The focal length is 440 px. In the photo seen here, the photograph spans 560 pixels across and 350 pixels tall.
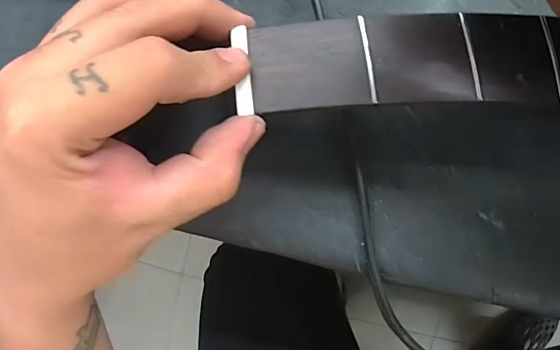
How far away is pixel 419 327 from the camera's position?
0.95m

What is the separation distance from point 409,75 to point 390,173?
51 mm

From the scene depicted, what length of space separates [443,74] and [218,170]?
0.372 ft

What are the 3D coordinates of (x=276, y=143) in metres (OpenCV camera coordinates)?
(-0.002, -0.016, 0.228)

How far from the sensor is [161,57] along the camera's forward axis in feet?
0.44

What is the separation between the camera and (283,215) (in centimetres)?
22.4

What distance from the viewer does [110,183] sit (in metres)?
0.15

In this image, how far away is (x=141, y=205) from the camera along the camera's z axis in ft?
0.50

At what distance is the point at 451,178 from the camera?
214 mm

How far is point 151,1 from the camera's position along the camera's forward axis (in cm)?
15.3

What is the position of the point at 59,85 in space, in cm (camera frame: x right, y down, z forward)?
(-6.7, -2.9, 12.3)

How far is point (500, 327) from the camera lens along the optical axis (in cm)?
85.1

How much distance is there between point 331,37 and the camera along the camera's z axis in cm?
17.6

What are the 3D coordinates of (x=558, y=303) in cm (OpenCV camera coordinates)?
(15.6, 6.6, 20.3)
